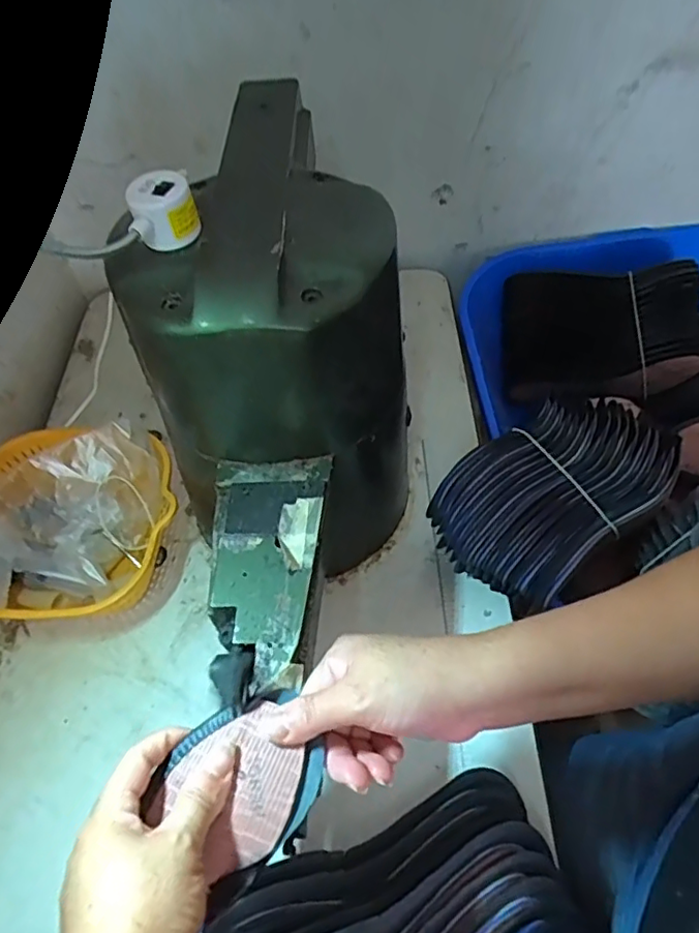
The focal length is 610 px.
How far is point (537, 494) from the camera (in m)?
0.550
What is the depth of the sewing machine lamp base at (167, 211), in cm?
37.9
